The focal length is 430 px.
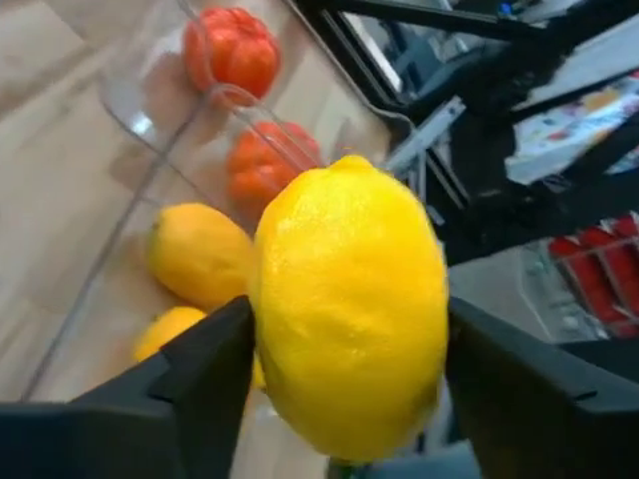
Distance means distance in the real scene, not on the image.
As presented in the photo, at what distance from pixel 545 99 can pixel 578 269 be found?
90.19 inches

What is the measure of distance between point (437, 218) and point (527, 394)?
71.8cm

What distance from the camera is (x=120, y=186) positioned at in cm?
27.4

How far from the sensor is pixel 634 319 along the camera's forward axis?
4.63 m

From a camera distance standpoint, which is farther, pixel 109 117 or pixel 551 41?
pixel 551 41

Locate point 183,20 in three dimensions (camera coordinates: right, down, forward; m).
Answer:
(-0.120, -0.193, 0.377)

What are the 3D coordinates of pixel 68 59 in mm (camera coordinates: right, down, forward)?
(-163, -117, 275)

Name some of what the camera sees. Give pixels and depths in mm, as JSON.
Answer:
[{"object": "yellow lemon", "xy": [348, 306], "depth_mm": 84}]

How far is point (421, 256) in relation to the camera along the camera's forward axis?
3.54 inches

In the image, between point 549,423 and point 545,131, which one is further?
point 545,131

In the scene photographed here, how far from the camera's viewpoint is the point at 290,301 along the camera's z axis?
8.7cm

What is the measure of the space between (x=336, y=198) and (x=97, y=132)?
24.1 cm

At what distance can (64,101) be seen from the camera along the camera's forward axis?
0.26 metres

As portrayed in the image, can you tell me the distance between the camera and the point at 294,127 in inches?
13.10

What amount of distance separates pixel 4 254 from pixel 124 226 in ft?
0.22

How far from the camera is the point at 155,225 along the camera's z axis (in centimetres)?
25.0

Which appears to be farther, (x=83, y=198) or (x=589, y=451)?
(x=83, y=198)

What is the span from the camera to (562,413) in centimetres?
6.2
